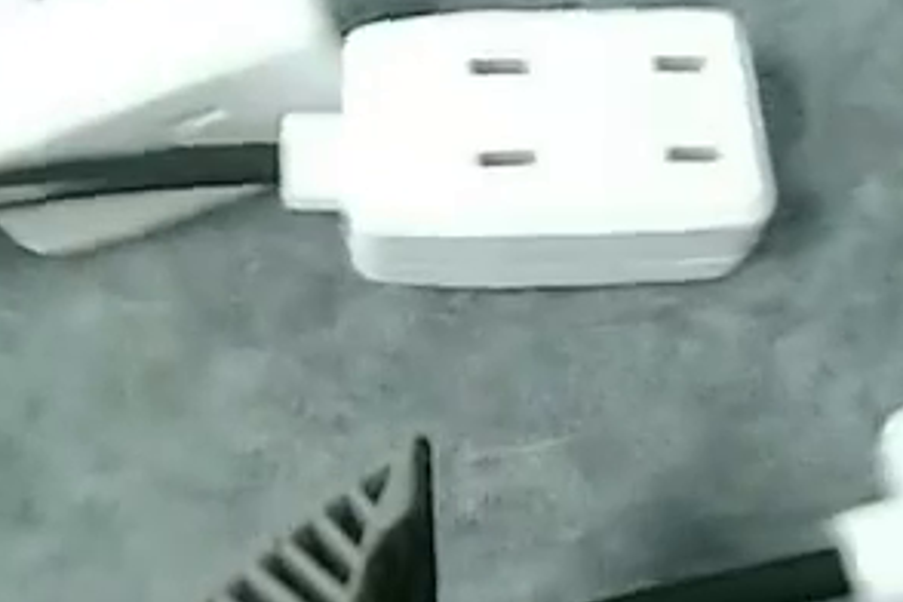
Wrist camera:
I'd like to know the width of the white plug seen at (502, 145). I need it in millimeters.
about 34 millimeters
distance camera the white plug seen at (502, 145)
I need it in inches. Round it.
about 6 inches
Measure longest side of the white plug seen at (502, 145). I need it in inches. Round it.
about 2 inches
